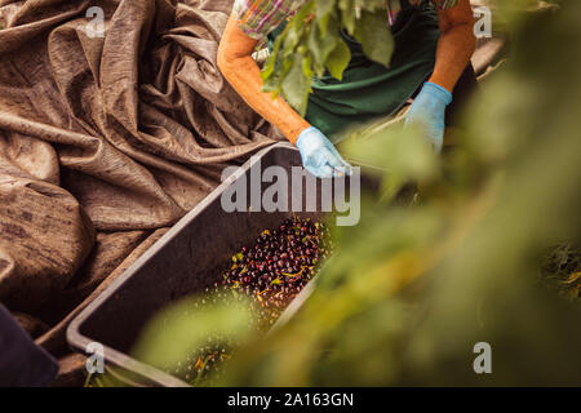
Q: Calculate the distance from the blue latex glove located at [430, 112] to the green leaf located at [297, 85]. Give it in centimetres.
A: Somewhere around 69.3 centimetres.
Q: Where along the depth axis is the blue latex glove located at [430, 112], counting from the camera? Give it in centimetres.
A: 127.3 centimetres.
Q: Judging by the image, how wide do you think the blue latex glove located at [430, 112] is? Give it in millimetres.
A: Maybe 89 millimetres.
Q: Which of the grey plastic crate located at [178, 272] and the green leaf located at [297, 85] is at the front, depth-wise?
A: The closer one is the green leaf.
